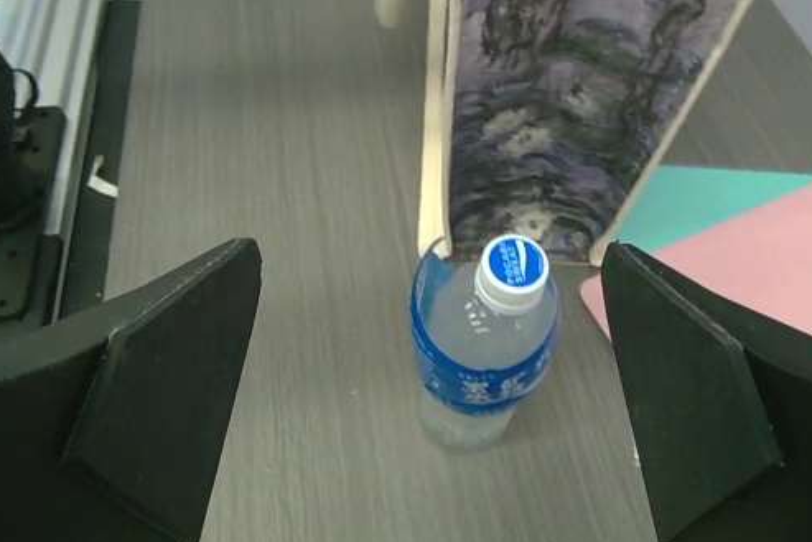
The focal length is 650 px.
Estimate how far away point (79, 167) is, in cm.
54.7
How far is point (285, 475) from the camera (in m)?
0.411
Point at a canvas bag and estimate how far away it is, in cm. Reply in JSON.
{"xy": [590, 0], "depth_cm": 34.3}
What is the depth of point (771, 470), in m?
0.074
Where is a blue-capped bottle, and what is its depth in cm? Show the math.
Position in the image: (488, 313)
Endpoints: (417, 349), (555, 336)
Apparent span = sqrt((555 - 417)^2 + (349 - 336)^2) = 139 px
Physical span: about 6.8 cm
Distance from the camera = focal length * physical span / apparent span = 650 * 6.8 / 139 = 31.8 cm
